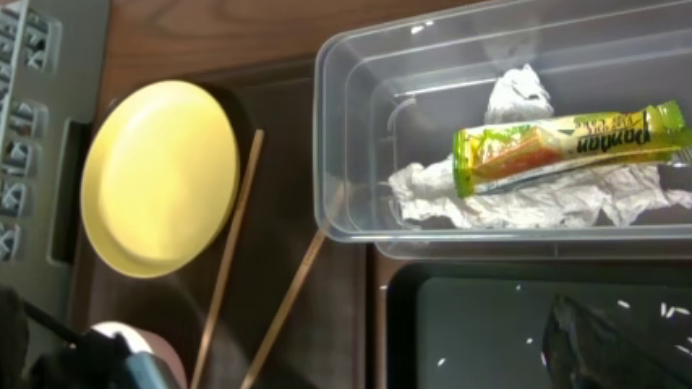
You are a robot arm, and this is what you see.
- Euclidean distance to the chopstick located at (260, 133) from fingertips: 37.8 cm
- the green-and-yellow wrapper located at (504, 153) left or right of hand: Right
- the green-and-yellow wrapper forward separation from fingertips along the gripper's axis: 23.4 cm
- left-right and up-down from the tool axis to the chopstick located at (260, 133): 2.0 cm to the left; 11.7 cm down
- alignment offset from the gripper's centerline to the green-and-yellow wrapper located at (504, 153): 14.4 cm to the right; 7.6 cm down
